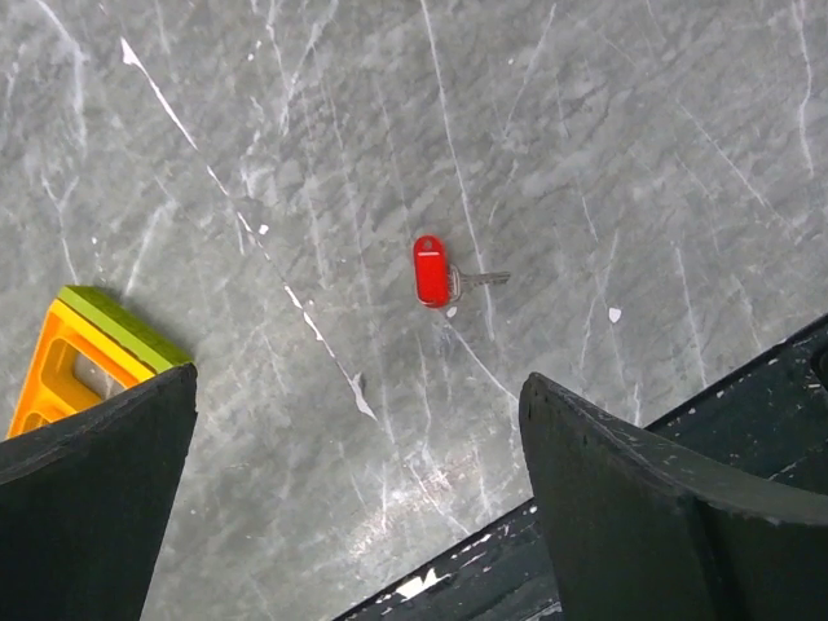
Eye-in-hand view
(1) Sliding the black rail located at (x=791, y=390) toward the orange wedge located at (x=79, y=369)? Push it right or left, as the camera sees it?
Solution: left
(2) Suppose the orange wedge located at (x=79, y=369) gets packed so it sits right over the black rail located at (x=791, y=390). In the photo, does the orange wedge located at (x=79, y=369) move right or left?
Solution: right
